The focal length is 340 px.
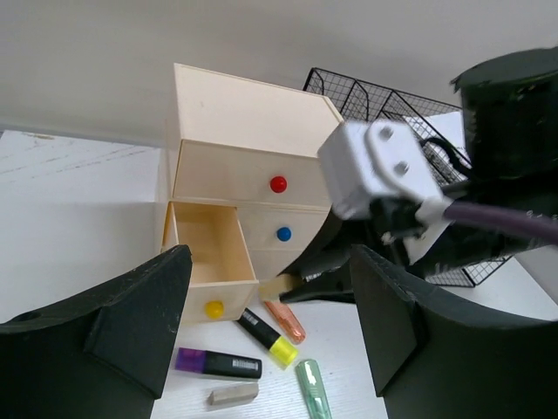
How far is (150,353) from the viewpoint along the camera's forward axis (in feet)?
0.341

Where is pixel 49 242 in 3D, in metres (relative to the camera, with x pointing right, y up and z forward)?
(-0.315, -0.038, 0.459)

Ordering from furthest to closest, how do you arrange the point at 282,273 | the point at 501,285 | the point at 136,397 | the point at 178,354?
the point at 501,285
the point at 178,354
the point at 282,273
the point at 136,397

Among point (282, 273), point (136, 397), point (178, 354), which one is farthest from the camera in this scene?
point (178, 354)

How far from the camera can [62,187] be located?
534 mm

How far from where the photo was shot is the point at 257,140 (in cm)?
36.2

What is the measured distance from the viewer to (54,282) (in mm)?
423

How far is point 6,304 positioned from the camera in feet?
1.268

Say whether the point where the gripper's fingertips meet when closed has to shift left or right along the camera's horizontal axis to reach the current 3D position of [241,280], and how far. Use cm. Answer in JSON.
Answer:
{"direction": "left", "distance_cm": 3.2}

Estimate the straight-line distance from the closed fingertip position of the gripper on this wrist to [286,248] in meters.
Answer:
0.334

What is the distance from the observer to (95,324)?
0.244 feet

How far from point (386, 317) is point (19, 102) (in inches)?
28.45

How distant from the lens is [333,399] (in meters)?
0.437

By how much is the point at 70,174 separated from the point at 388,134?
0.566m

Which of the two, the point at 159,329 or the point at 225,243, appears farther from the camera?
the point at 225,243

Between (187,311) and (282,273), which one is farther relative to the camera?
(187,311)

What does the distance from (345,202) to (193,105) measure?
27.1 centimetres

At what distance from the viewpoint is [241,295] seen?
0.344 metres

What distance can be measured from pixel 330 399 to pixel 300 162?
0.303 meters

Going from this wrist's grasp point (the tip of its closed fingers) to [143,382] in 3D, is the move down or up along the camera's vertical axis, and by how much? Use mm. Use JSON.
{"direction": "down", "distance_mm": 33}

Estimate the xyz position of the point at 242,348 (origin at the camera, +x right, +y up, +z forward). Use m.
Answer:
(-0.051, -0.175, 0.444)

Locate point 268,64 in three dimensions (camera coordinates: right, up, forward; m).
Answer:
(-0.024, 0.288, 0.651)

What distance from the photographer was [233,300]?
13.66 inches

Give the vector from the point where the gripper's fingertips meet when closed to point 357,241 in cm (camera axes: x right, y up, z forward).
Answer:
(5.7, -0.2, 8.2)

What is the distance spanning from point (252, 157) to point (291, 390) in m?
0.293

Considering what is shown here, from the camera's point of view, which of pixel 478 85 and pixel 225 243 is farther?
pixel 225 243

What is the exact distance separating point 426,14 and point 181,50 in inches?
18.70
